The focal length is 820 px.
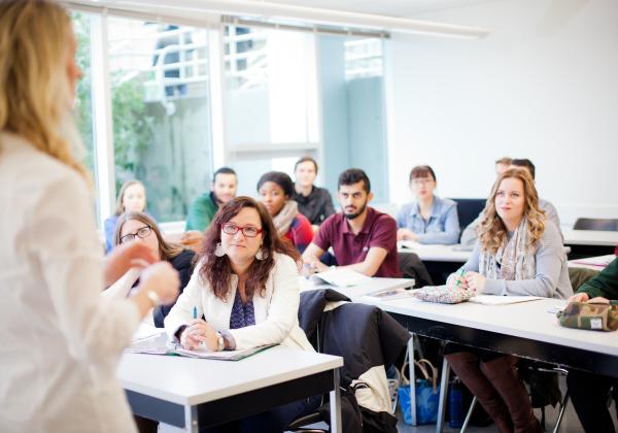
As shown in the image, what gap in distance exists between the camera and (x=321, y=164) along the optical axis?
30.3 feet

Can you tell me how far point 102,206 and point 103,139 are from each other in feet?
1.93

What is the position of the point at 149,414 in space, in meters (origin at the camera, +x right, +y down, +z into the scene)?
(-0.50, 0.62, 2.57)

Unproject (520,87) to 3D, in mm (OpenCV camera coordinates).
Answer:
(2192, -1339, 8500)

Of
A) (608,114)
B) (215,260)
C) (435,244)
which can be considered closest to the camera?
(215,260)

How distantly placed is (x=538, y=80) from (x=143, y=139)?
3991mm

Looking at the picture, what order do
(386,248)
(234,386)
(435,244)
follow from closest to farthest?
(234,386) → (386,248) → (435,244)

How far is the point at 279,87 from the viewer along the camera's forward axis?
348 inches

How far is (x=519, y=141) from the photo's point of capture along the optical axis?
335 inches

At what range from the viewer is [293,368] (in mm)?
2664

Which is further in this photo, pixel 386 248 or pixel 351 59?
pixel 351 59

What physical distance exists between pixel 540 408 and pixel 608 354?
182cm

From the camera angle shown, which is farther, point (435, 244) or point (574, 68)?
point (574, 68)

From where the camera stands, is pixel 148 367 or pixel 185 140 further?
pixel 185 140

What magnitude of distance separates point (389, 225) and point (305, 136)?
416 centimetres

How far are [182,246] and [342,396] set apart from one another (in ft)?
4.02

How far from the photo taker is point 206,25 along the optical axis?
7906 mm

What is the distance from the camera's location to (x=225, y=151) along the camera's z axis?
320 inches

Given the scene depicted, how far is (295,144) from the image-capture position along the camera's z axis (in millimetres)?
8922

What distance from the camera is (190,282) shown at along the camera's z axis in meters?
3.39

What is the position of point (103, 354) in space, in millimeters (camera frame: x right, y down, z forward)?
(-378, 253, 1509)

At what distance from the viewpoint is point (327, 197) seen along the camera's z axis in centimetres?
749

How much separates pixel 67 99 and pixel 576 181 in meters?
7.15
